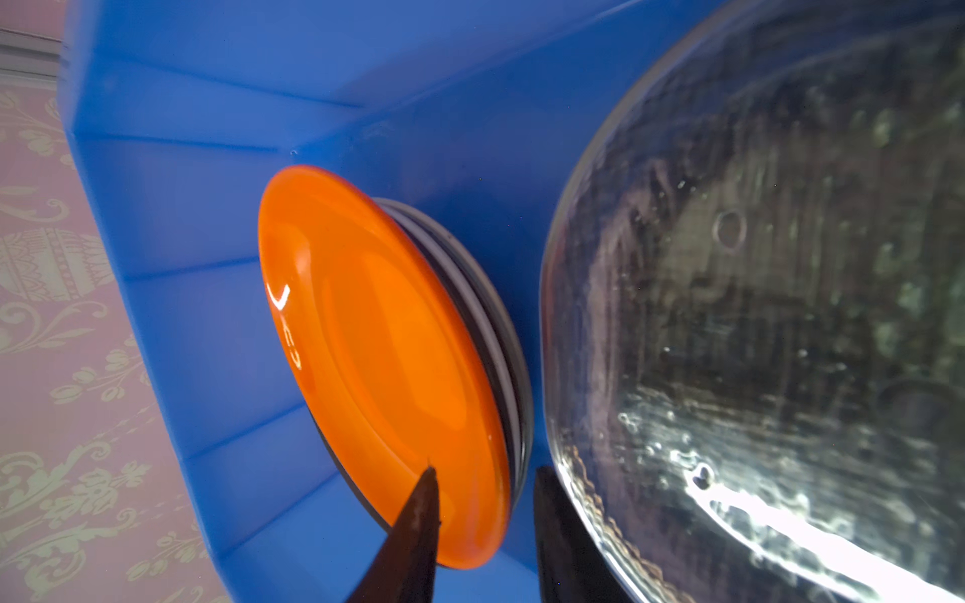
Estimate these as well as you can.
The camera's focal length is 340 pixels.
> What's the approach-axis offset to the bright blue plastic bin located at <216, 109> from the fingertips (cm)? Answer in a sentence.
The forward distance from the fingertips along the gripper's pointing direction to the bright blue plastic bin located at <216, 109> is 9.6 centimetres.
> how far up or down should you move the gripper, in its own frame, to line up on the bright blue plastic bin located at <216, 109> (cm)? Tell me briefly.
Move 9.0 centimetres up.
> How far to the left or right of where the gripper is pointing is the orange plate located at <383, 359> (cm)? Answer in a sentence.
Measured sideways from the fingers, the position of the orange plate located at <383, 359> is 4.7 centimetres left.
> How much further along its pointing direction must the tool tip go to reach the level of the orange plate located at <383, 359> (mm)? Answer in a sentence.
Along the tool axis, the orange plate located at <383, 359> sits beyond the tool tip by 67 millimetres.
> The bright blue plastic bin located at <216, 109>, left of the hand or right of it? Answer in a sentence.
Measured against the claw, the bright blue plastic bin located at <216, 109> lies left.
